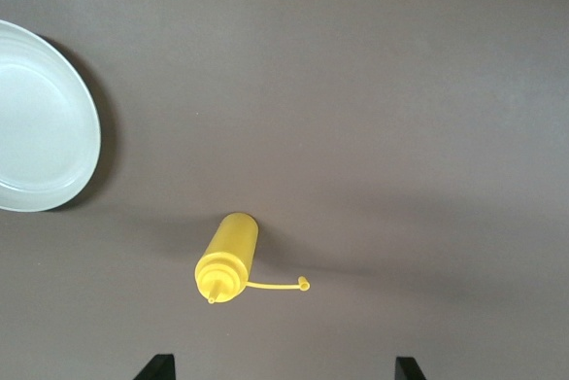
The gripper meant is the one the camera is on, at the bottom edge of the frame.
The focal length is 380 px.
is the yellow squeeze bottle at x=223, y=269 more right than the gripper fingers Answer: No.
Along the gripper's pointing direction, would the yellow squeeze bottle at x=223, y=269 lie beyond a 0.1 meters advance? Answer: Yes.
